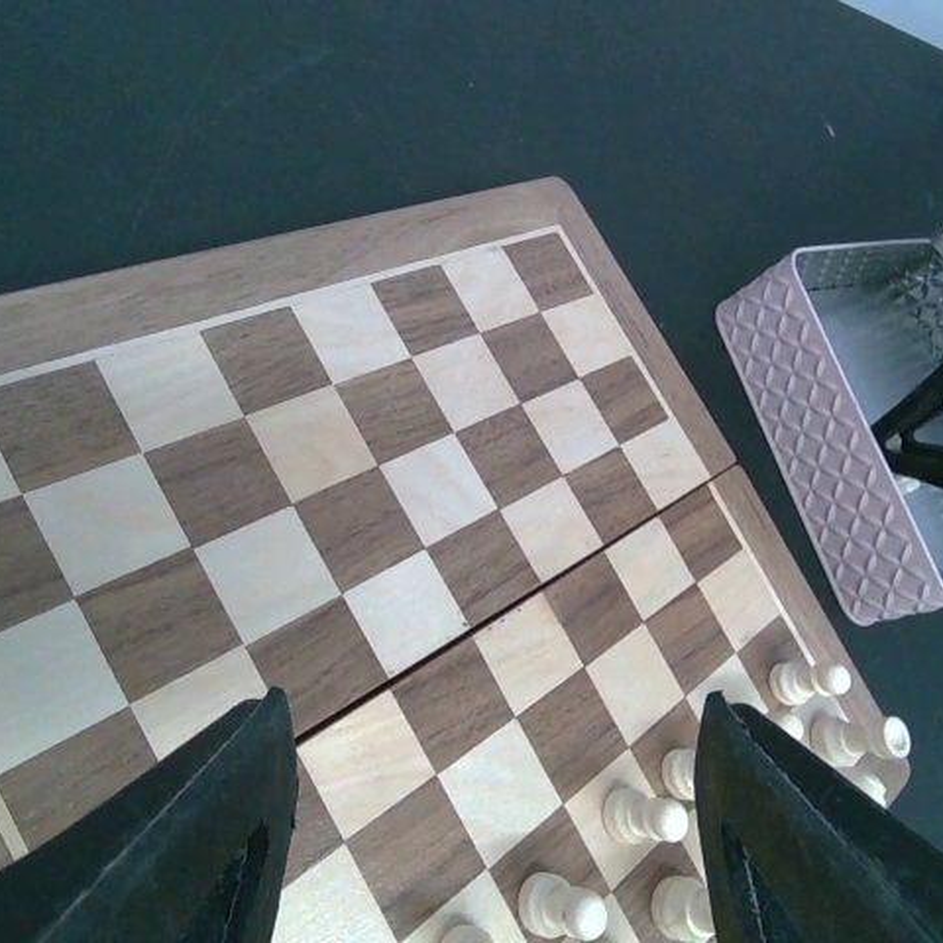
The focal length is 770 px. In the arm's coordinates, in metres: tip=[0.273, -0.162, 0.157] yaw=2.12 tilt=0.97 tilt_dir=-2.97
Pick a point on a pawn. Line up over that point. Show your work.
Pawn: pixel (554, 908)
Where the gripper would land: (271, 781)
Gap right in the picture: about 0.076 m
Gap up in the picture: about -0.030 m
Picture right, in the arm's axes = (cos(yaw), sin(yaw)) = (cos(2.12), sin(2.12)) = (-0.522, 0.853)
Picture up, in the arm's axes = (-sin(yaw), cos(yaw)) = (-0.853, -0.522)
Move = gap right * picture right + gap up * picture up = 0.076 * (-0.522, 0.853) + (-0.030) * (-0.853, -0.522) = (-0.014, 0.080) m
Goal = tip + move = (0.273, -0.162) + (-0.014, 0.080) = (0.259, -0.082) m
Length of the move = sqrt((-0.014)^2 + 0.080^2) = 0.081 m
Lined up already (within 0.02 m)? 0.081 >= 0.02, so no
